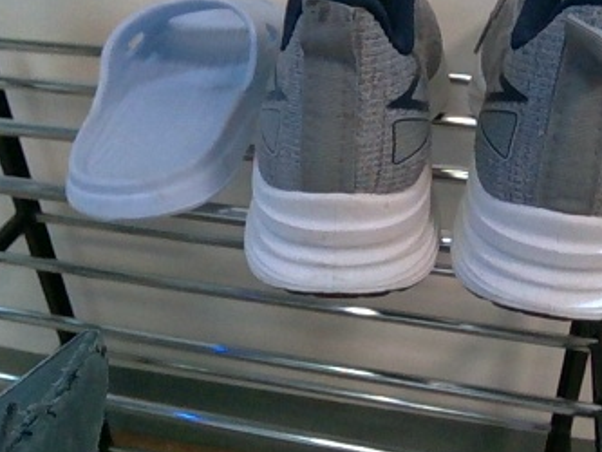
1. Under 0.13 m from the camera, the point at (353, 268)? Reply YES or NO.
NO
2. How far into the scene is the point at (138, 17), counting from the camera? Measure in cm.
41.7
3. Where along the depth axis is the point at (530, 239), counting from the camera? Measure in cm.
25.2
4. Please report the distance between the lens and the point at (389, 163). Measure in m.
0.265
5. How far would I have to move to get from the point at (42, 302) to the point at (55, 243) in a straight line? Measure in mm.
91
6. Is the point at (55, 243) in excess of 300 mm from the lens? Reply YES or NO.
YES
